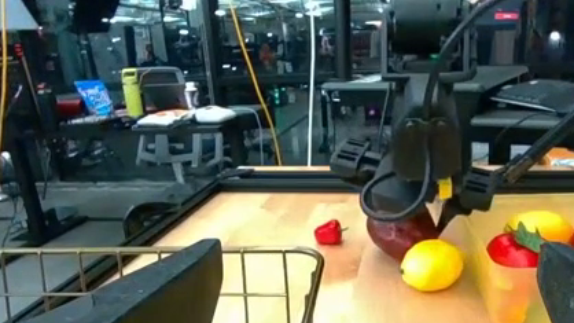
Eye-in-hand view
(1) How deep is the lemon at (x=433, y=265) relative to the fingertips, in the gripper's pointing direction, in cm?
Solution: 29.4 centimetres
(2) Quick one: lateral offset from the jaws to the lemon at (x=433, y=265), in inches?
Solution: Right 3.1 inches
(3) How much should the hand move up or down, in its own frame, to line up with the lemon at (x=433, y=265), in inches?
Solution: Down 7.0 inches
